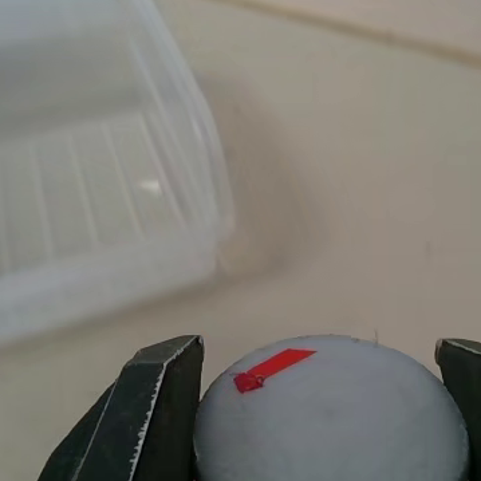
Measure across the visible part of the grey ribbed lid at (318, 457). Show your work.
Real size ≈ 4.1 cm
Edges: (197, 457), (466, 457)
Size in the image = 466 - 197 = 269 px
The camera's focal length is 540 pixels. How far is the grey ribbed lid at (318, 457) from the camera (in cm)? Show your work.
Depth = focal length * real size / size in the image = 540 * 4.1 / 269 = 8.2 cm
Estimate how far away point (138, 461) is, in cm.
6.1
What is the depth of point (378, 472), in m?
0.077
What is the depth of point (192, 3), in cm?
24.4
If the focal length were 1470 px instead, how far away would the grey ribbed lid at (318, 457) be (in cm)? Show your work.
Depth = focal length * real size / size in the image = 1470 * 4.1 / 269 = 22.4 cm
